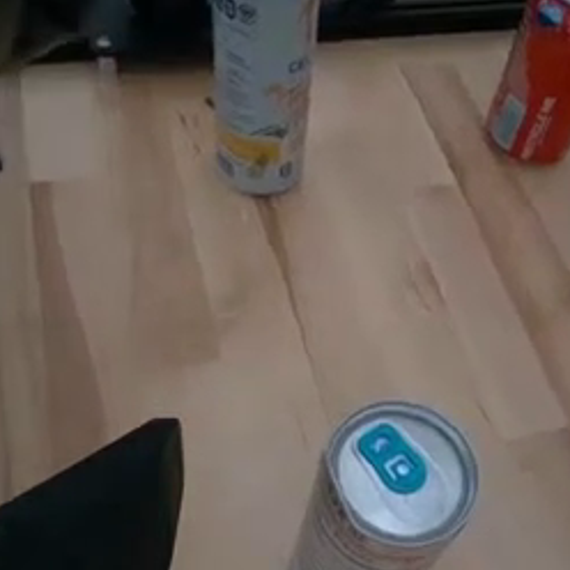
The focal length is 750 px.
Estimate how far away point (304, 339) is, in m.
0.43
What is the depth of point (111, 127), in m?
0.51
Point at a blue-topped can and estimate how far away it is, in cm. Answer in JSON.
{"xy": [396, 479], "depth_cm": 24.3}
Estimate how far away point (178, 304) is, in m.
0.43
